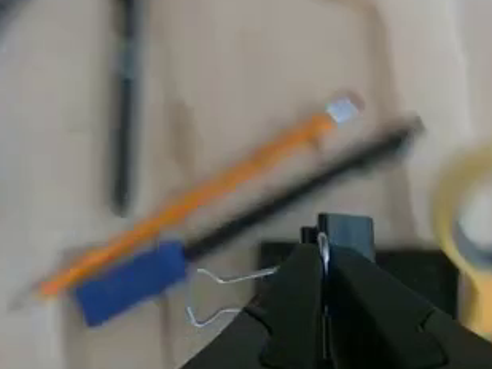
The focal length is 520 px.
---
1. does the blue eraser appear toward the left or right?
left
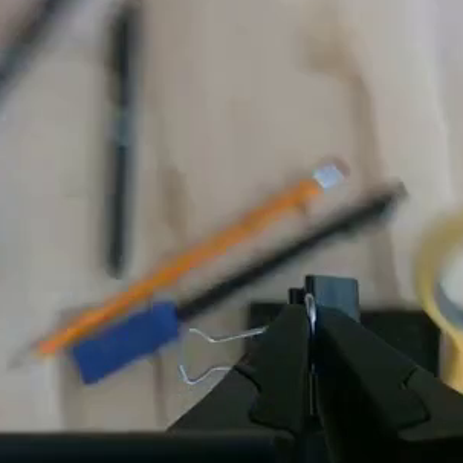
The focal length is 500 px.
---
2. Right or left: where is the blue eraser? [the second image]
left
